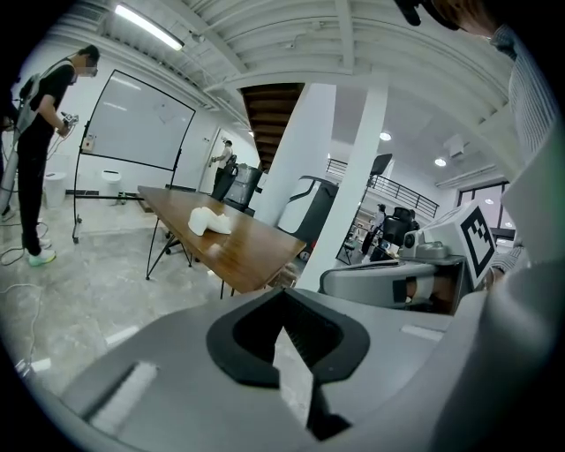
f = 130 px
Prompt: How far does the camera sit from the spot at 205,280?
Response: In this image, the depth of the spot at 205,280 is roughly 114 cm.

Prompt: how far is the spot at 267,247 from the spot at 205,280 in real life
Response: The spot at 267,247 lies at a distance from the spot at 205,280 of about 102 cm.

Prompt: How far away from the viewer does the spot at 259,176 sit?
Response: From the viewpoint of this photo, the spot at 259,176 is 279 cm away.

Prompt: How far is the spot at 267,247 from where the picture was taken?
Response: The camera sees the spot at 267,247 at a depth of 54 cm.

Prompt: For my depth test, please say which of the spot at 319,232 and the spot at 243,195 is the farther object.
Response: Comparing how far the spot at 319,232 and the spot at 243,195 are from the camera, the farther is the spot at 243,195.

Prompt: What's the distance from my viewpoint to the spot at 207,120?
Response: The spot at 207,120 is at a depth of 277 cm.

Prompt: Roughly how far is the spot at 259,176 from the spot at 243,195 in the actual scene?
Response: The actual distance between the spot at 259,176 and the spot at 243,195 is close to 55 cm.

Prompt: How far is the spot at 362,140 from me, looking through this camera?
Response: The camera is separated from the spot at 362,140 by 100 cm.

